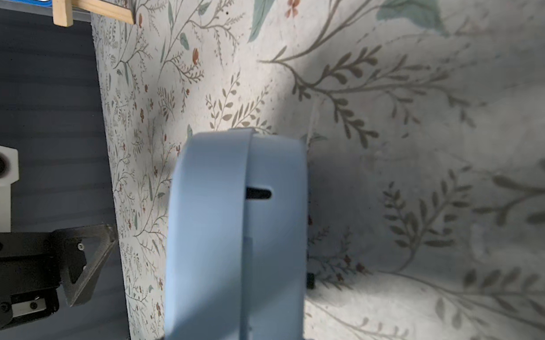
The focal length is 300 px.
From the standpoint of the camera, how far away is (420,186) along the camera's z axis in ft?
0.38

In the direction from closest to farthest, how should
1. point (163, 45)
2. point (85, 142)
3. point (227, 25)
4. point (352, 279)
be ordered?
point (352, 279)
point (227, 25)
point (163, 45)
point (85, 142)

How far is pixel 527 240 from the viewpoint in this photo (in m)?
0.09

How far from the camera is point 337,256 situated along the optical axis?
0.14 m

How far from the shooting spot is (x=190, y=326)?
0.252 ft

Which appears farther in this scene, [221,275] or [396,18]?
[396,18]

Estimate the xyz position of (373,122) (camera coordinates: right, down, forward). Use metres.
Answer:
(0.040, -0.018, 0.128)

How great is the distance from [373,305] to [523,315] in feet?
0.17

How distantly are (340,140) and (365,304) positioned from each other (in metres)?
0.07

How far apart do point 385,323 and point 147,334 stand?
1.502ft

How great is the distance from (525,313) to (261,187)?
0.277ft

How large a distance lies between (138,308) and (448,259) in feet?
1.73

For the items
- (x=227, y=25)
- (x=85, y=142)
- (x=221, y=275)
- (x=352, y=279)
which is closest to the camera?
(x=221, y=275)

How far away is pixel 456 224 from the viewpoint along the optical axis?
0.350ft

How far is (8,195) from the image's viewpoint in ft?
0.75

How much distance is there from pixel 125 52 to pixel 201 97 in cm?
26.5

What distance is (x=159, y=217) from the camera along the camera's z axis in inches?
14.37

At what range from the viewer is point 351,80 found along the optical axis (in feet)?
0.44

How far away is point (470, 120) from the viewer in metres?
0.10

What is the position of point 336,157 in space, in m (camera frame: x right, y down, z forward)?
(0.029, -0.005, 0.143)

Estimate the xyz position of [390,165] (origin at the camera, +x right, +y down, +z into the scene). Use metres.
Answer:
(0.045, -0.001, 0.123)

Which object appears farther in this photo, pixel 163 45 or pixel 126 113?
pixel 126 113

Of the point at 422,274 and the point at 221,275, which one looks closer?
the point at 221,275
